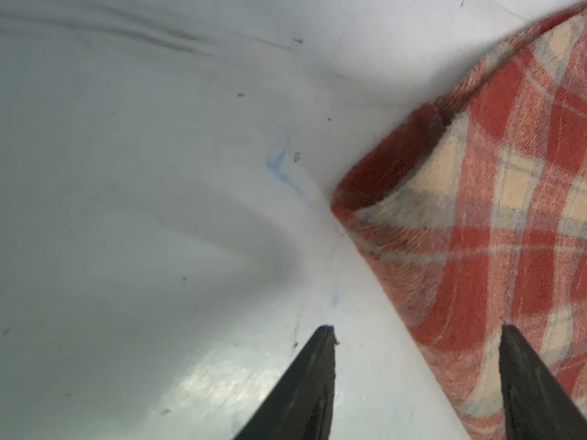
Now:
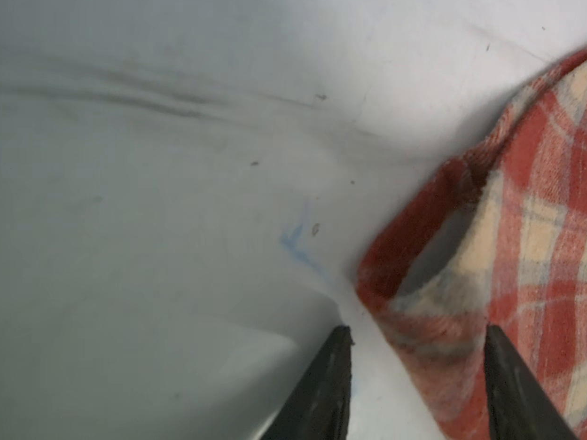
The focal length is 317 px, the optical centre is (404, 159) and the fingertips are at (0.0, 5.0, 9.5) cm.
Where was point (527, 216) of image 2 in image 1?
[502, 165]
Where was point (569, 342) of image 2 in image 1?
[546, 287]
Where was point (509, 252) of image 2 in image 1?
[478, 192]
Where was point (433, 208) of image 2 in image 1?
[405, 148]
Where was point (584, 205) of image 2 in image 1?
[563, 160]
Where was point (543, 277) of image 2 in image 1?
[519, 224]
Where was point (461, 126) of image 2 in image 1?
[435, 76]
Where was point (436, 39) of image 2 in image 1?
out of view
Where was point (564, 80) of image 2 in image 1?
[542, 37]
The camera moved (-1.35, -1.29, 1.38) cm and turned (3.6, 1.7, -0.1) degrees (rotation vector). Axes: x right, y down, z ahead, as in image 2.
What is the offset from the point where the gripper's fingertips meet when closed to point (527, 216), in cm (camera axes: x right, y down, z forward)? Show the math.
Match in image 1: (502, 165)
Lens distortion: small
Without the rotation = (502, 165) rotated by (-3.6, -1.7, 0.1) degrees = (492, 185)
Disparity in x = 492 - 527 = -35 px
Pixels from centre = 492 - 404 = 88 px
Depth = (focal length * move right - pixels from centre * move ahead) / disparity = (317 * (-1.35) - 88 * 1.38) / (-35) = (-427.95 - 121.44) / (-35) = -549.39 / (-35) = 15.7 cm
Right of the camera: about 6.0 cm
Down from the camera: about 2.6 cm
From the fingertips = (right, down, depth) - fingertips = (6.0, 2.6, 15.7) - (0.0, 5.0, 9.5) = (6.0, -2.4, 6.2) cm
If I closed now, would that point be between the fingertips? no
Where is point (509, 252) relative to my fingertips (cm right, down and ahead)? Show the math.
Match in image 1: (478, 192)
Lens distortion: small, but non-square pixels can throw off triangulation
Estimated depth: about 14.3 cm
Right of the camera: about 4.7 cm
Down from the camera: about 3.9 cm
From the fingertips = (right, down, depth) - fingertips = (4.7, 3.9, 14.3) - (0.0, 5.0, 9.5) = (4.7, -1.1, 4.8) cm
If I closed now, would that point be between the fingertips? no
